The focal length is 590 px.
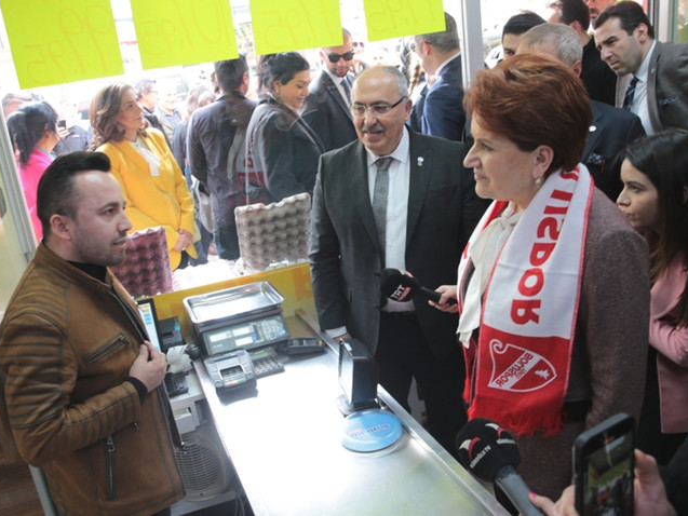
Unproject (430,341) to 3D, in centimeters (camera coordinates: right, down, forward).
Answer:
(34, 33, 235)

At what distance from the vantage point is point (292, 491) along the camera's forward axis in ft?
5.31

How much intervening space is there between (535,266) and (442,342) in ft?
3.02

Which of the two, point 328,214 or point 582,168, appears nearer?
point 582,168

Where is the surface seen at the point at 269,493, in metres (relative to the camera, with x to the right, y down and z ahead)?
(-0.20, 0.65, 1.61)

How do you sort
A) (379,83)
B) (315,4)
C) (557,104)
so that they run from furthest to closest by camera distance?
1. (315,4)
2. (379,83)
3. (557,104)

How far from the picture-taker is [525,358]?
1.51m

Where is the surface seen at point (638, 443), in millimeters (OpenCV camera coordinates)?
(982, 618, 2012)

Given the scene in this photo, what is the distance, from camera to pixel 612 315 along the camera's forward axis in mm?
1402

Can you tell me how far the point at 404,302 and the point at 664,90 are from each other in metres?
1.80

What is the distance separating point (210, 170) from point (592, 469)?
2.36 metres

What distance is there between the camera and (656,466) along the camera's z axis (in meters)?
1.08

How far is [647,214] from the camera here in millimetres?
1999

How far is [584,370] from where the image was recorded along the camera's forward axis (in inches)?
59.7

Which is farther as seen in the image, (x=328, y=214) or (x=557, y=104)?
(x=328, y=214)

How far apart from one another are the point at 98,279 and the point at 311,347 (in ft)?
3.08

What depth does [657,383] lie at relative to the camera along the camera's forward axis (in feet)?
6.69

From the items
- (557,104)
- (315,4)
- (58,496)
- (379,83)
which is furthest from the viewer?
(315,4)

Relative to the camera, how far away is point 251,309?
2.48 metres

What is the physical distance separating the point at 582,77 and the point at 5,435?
128 inches

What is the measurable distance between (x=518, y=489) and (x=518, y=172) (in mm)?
764

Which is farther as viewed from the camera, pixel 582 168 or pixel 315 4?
pixel 315 4

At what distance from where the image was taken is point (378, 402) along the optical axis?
1.98m
